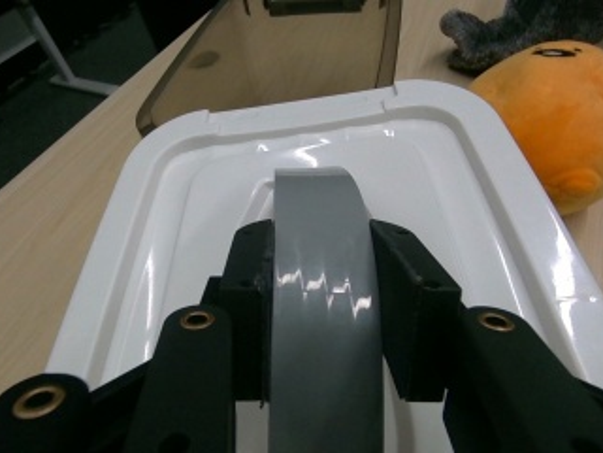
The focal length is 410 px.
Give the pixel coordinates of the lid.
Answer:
(488, 189)

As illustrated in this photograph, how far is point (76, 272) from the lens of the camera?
356 mm

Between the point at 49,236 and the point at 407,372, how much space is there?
16.18 inches

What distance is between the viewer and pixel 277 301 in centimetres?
8.5

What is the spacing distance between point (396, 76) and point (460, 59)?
0.070 metres

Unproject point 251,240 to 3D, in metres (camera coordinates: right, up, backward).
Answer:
(-0.012, -0.003, -0.094)

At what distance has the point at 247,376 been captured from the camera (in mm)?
78

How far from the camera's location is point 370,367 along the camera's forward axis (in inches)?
3.28

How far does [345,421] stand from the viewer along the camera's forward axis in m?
0.080

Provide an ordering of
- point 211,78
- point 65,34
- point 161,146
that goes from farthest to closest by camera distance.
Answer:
1. point 65,34
2. point 211,78
3. point 161,146

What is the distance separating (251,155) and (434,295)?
0.138m

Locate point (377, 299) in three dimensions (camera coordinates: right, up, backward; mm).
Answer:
(16, -16, -89)

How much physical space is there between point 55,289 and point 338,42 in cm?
35.1

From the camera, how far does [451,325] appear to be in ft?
0.246

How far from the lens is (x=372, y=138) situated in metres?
0.192

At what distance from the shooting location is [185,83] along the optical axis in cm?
31.4

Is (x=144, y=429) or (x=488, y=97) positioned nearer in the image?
(x=144, y=429)

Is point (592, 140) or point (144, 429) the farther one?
point (592, 140)
